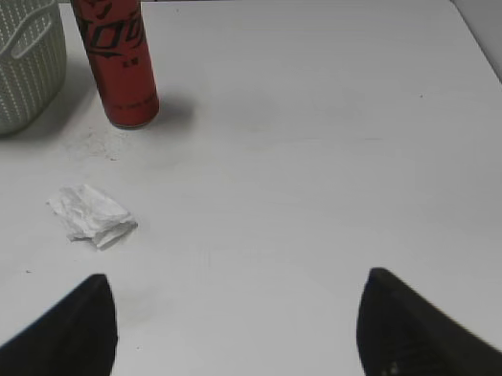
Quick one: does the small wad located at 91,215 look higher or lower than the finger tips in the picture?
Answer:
In the picture, the small wad located at 91,215 appears higher than the finger tips.
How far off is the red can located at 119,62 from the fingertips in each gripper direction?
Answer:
It's 9.6 centimeters left, 2.3 centimeters up and 32.2 centimeters forward.
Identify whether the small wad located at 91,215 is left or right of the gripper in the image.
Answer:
Easy: left.
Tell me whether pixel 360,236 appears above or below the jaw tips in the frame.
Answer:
In the frame, pixel 360,236 is above the jaw tips.
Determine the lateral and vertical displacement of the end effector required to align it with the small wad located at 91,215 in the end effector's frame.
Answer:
To line the gripper up with the small wad located at 91,215 in its own frame, it should move 11.5 centimeters left and 8.6 centimeters down.
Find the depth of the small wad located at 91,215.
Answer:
37.9 centimeters or so.
